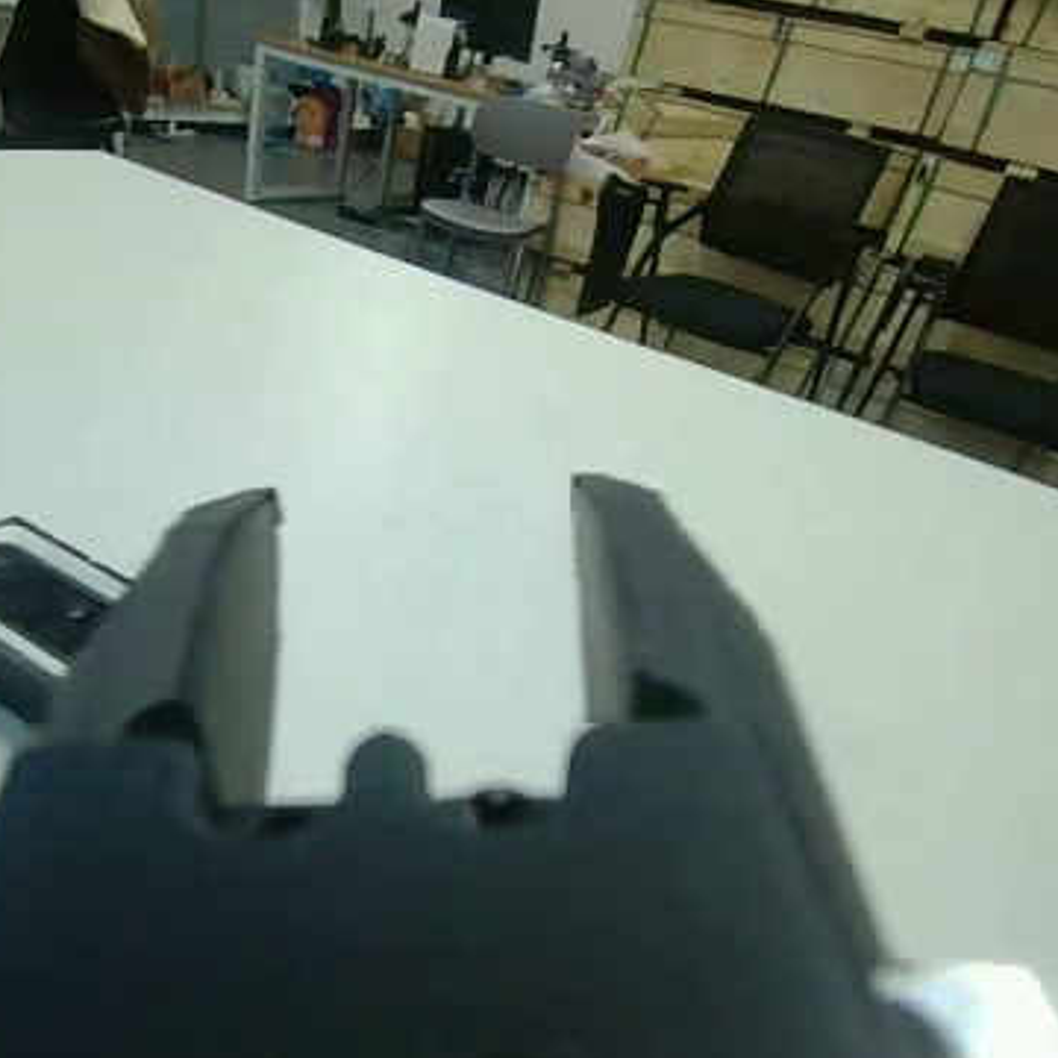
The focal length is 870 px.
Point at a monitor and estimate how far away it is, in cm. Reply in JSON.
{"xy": [495, 4], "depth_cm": 379.1}
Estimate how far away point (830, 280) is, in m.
2.50
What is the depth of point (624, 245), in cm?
259.5
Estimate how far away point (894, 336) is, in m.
2.50
